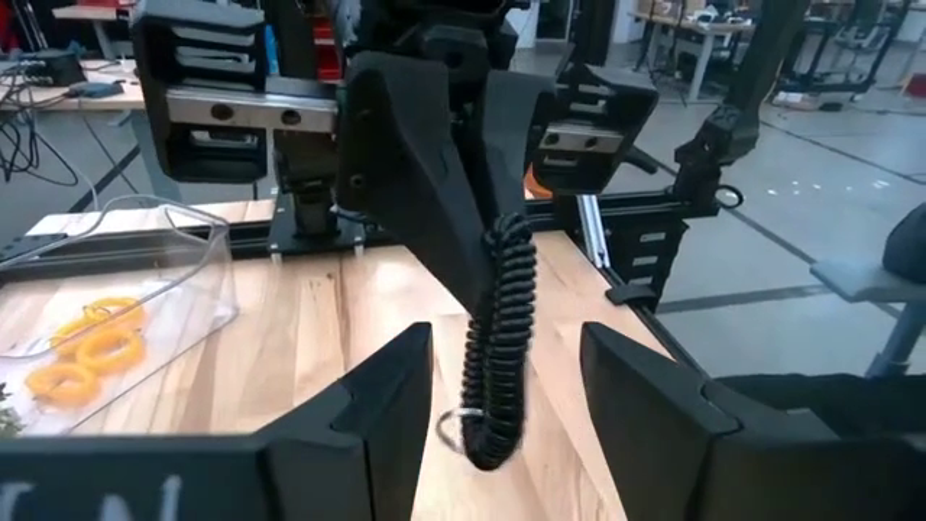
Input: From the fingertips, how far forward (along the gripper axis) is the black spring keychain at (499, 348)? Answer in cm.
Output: 0.5
